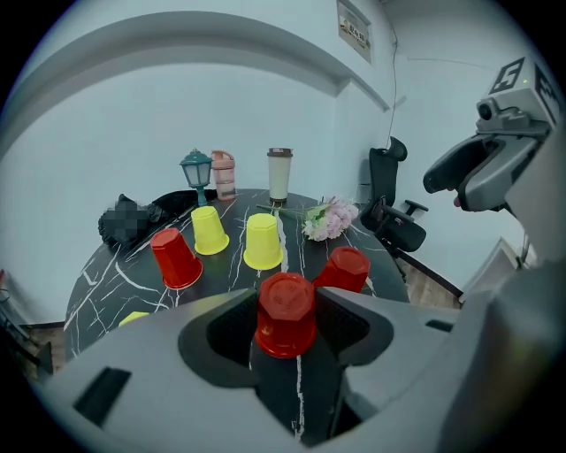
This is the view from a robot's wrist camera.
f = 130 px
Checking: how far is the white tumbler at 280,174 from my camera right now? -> 44.2 centimetres
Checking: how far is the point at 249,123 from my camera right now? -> 54.0 centimetres
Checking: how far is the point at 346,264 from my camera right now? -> 13.5 centimetres
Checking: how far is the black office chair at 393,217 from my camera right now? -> 78.8 centimetres
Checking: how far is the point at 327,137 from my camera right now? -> 82.1 centimetres
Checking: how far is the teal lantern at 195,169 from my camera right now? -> 24.5 centimetres
